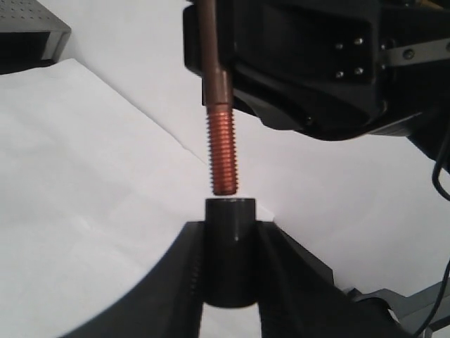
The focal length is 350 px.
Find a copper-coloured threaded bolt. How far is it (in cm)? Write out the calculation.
Pixel: (222, 148)
Edges: (220, 105), (225, 195)
Size in pixels = sqrt((225 - 220)^2 + (195 - 105)^2) = 90 px
Physical size: about 2.8 cm
Depth = focal length * physical size / size in pixels = 350 * 2.8 / 90 = 10.9 cm
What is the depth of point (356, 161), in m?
0.709
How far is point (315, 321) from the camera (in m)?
0.063
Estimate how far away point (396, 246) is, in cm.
76.0
